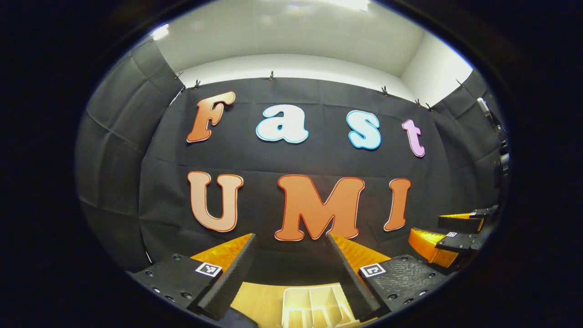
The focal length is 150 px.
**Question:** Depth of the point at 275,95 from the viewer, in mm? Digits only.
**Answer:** 753

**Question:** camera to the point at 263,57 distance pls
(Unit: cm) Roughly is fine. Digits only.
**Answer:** 109

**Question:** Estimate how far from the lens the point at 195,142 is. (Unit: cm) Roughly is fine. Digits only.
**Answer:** 67

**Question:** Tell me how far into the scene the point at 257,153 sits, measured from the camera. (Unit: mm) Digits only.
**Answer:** 653

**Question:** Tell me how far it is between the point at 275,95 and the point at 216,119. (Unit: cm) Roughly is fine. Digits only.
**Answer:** 37

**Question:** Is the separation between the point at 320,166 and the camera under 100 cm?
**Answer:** Yes.

